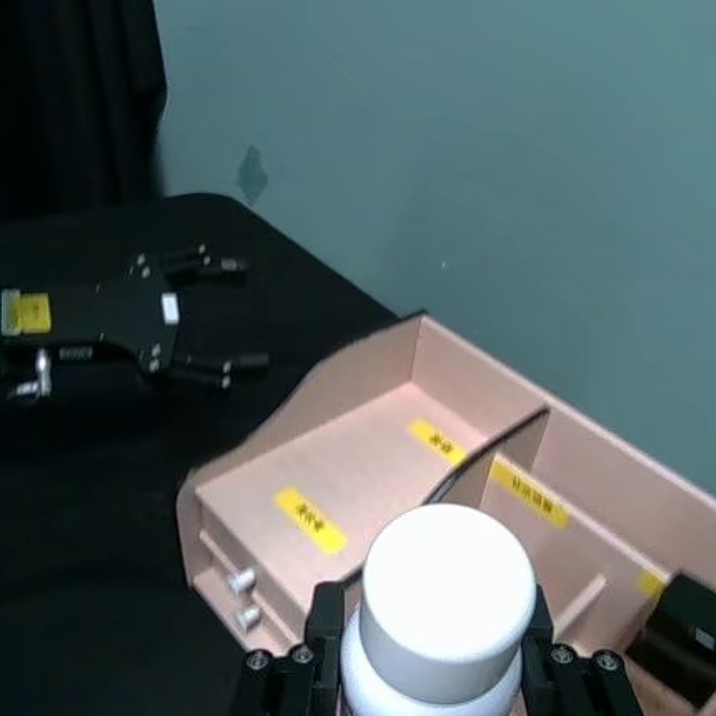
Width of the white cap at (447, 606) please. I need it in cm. Around 3.2 cm across.
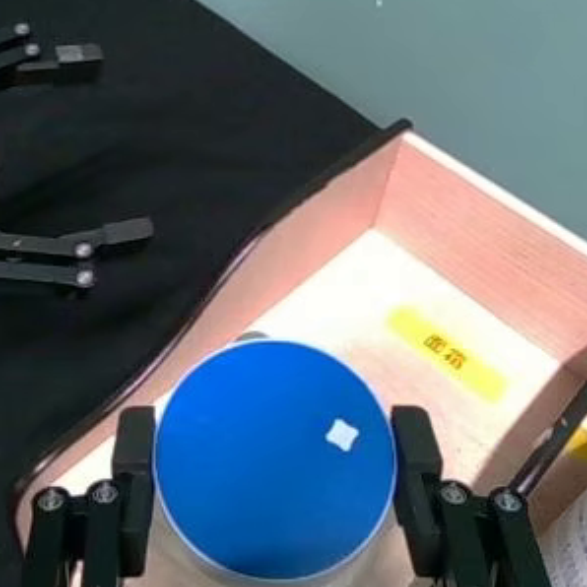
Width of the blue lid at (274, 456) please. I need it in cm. Around 4.9 cm across.
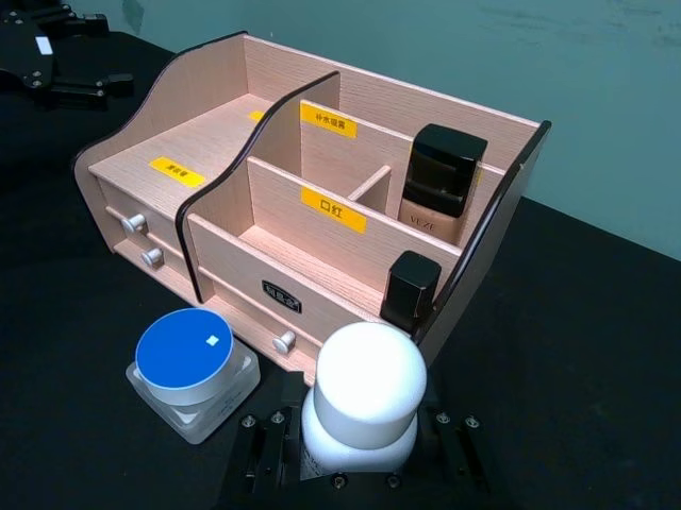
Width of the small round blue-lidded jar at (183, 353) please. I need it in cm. Around 5.2 cm across.
